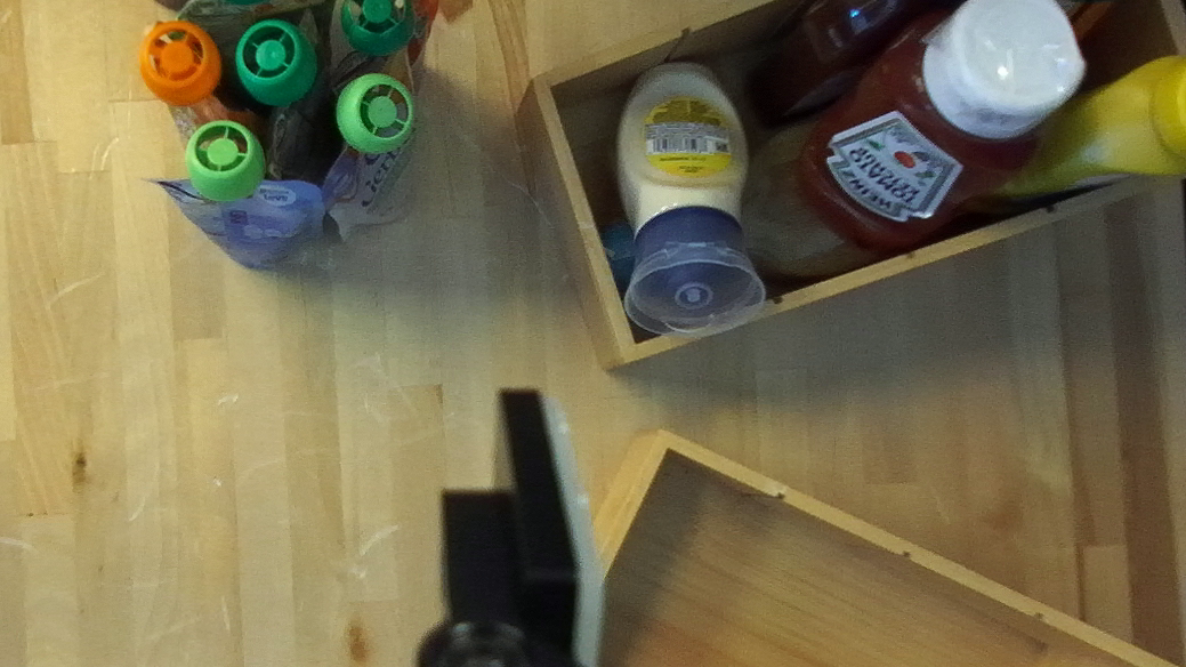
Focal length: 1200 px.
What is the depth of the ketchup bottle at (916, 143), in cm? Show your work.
Actual span ≈ 6.9 cm
Endpoints: (862, 77), (964, 202)
Span in the image = √((964 - 862)² + (202 - 77)²) = 161 px
Distance from the camera = focal length × actual span / span in the image = 1200 × 6.9 / 161 = 51.4 cm
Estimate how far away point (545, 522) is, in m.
0.12
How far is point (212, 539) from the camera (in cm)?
63.2
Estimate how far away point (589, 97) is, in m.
0.61
